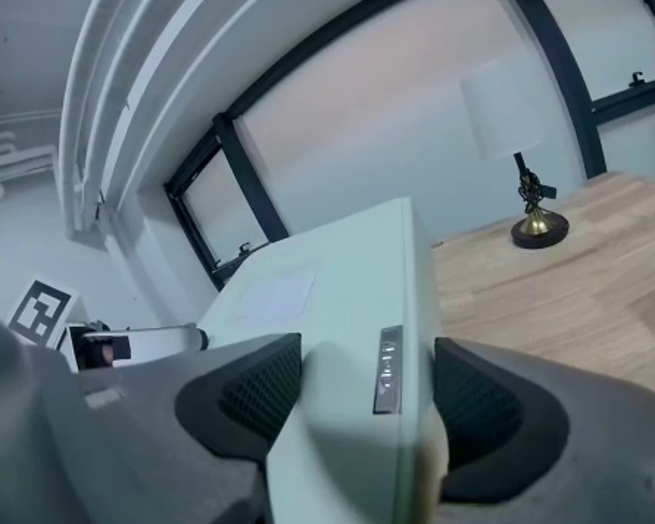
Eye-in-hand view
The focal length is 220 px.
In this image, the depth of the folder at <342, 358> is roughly 0.104 meters.
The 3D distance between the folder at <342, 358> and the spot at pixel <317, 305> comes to 0.035 meters.
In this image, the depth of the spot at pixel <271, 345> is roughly 0.089 meters.
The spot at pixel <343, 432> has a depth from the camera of 0.080 meters.
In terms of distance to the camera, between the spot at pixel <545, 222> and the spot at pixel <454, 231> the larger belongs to the spot at pixel <454, 231>.
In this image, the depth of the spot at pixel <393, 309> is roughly 0.104 meters.
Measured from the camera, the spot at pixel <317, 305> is 0.130 meters away.
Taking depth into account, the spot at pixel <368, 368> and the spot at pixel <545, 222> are 0.494 meters apart.
